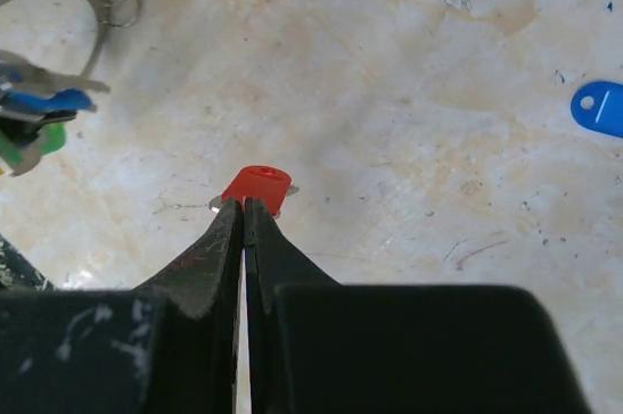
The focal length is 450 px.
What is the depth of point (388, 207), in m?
0.222
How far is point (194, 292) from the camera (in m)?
0.072
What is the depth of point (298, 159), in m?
0.226
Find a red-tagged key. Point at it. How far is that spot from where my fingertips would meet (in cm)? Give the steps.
Where the fingertips would meet: pixel (247, 205), depth ≈ 14.9 cm
Red-tagged key: pixel (264, 183), depth ≈ 17.6 cm
Ahead = object depth - fingertip depth = 17.6 - 14.9 = 2.7 cm
Right of the fingertips ≈ 0.6 cm
Down from the fingertips ≈ -0.5 cm
Distance = √(ahead² + right² + down²) = √(2.7² + 0.6² + (-0.5)²) = 2.8 cm
